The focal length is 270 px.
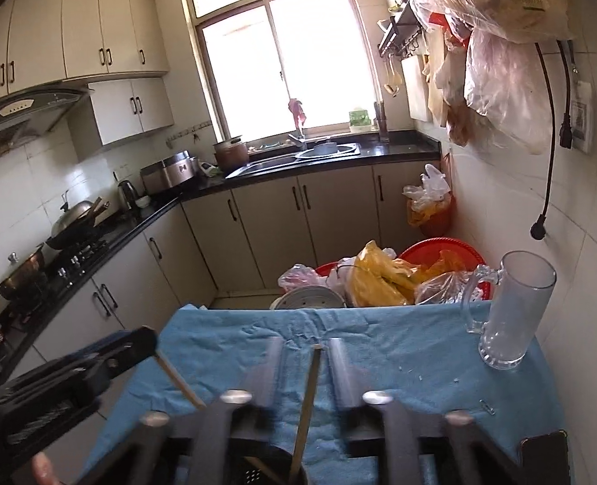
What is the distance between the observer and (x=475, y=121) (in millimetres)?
619

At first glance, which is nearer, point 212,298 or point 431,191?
point 431,191

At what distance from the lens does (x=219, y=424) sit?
0.189 feet

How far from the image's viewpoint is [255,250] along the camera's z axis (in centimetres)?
158.3

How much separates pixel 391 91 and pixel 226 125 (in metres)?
1.192

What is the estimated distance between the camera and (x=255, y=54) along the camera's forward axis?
1.582 m

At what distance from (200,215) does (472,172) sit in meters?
1.398

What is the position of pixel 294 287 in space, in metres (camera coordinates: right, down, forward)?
(-0.014, 0.143, 0.859)

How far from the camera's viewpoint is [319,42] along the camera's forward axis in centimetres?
146.5

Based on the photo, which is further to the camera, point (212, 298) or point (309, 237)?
point (212, 298)

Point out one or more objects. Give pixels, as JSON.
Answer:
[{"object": "dark phone", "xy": [545, 454]}, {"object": "clear glass mug", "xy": [511, 314]}]

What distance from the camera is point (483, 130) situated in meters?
0.613

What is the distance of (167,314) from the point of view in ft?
4.246

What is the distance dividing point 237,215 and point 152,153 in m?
1.161

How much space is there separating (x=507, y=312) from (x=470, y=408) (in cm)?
13.1

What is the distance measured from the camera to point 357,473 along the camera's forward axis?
21.1 cm

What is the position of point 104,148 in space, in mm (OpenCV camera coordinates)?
(-1208, -635, 1305)

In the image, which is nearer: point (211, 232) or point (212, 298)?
point (211, 232)
